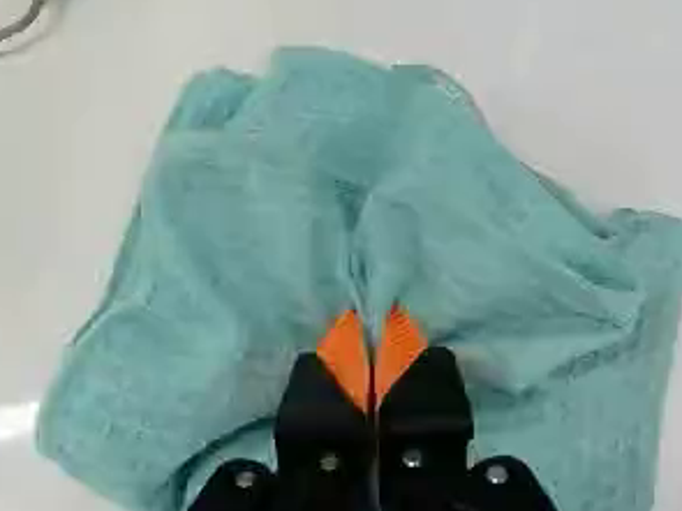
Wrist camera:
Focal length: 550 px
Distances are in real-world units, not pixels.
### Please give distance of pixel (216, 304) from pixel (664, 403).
The distance is about 16.8 cm.

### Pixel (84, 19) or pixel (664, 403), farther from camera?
Pixel (84, 19) is the more distant one.

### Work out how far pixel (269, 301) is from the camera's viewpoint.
The depth is 18.4 cm.

